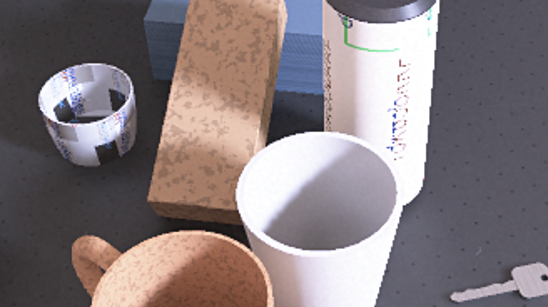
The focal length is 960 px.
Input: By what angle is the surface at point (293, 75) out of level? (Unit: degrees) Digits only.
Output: 90
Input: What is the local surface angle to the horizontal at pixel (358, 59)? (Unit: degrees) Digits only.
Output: 90
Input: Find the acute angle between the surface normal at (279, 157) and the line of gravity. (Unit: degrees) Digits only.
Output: 81
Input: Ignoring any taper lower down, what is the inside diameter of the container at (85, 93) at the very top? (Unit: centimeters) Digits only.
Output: 5
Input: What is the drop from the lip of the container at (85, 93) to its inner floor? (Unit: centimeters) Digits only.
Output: 3
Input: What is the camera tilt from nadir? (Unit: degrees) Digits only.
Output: 44
